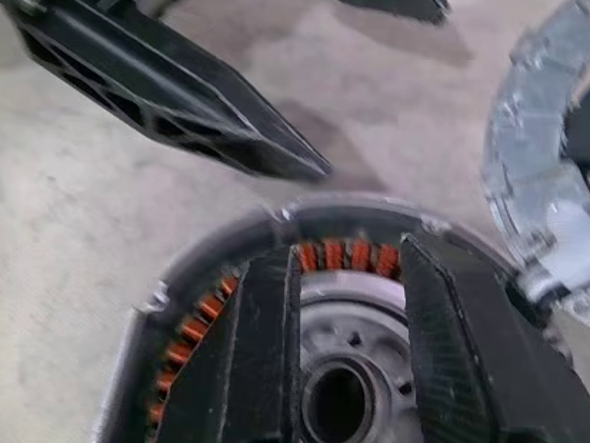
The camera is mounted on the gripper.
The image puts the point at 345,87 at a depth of 18.9 cm.
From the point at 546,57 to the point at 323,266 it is 7.2 cm.
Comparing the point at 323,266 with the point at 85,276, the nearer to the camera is the point at 323,266.
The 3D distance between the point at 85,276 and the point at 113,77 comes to 6.6 cm.
